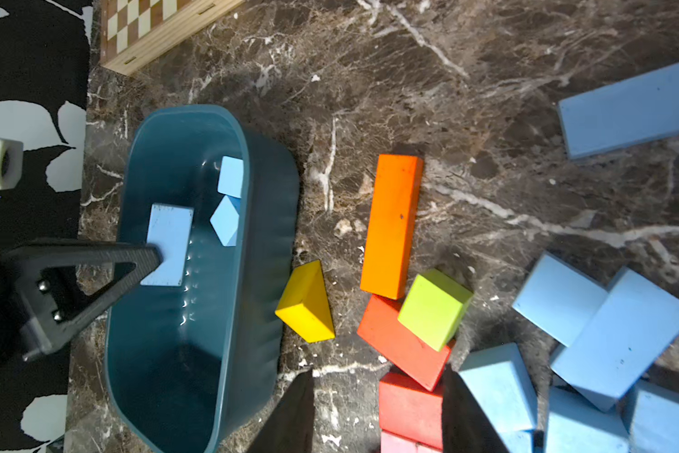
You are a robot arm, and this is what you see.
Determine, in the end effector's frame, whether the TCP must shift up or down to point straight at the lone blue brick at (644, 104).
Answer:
It's up in the gripper's frame.
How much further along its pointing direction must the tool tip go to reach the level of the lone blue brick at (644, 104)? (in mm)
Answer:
Looks like 91 mm.
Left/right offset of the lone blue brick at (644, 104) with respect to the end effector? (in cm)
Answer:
It comes to 12.8 cm right.
